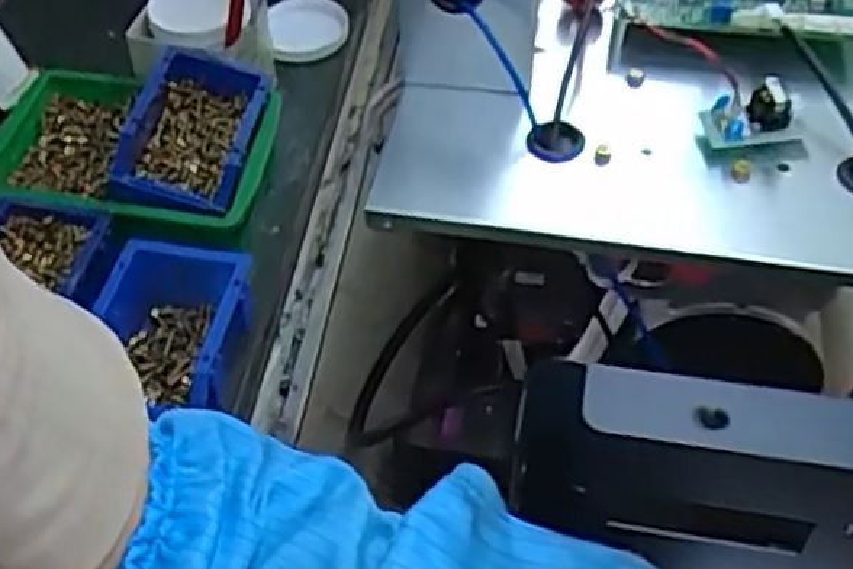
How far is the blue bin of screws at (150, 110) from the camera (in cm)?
90.8
